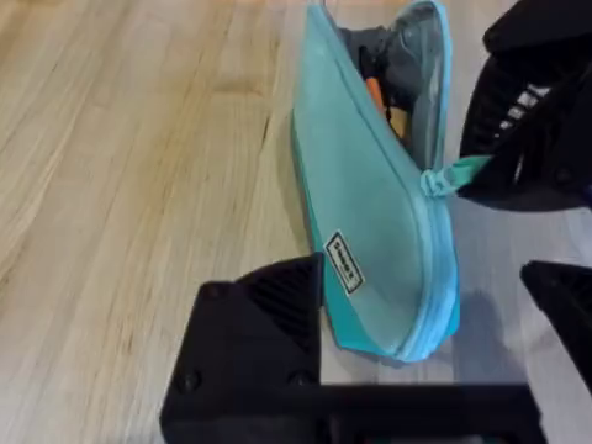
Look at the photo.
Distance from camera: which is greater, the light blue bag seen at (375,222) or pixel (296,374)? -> The light blue bag seen at (375,222)
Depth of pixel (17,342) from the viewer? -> Approx. 27 centimetres
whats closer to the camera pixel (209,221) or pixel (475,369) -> Pixel (475,369)
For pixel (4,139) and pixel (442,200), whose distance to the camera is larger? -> Pixel (4,139)
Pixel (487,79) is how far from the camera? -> Approx. 19 centimetres
